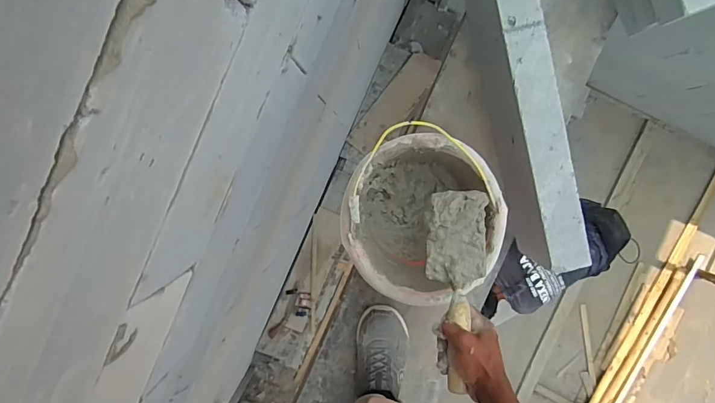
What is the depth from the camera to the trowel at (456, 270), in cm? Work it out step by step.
Opposite edges: (460, 190), (451, 392)
Actual size across the line of sight ≈ 30.2 cm
Size in the image = √((460 - 451)² + (392 - 190)²) = 202 px
Focal length ≈ 440 px
Distance = focal length × actual size / size in the image = 440 × 30.2 / 202 = 65.8 cm
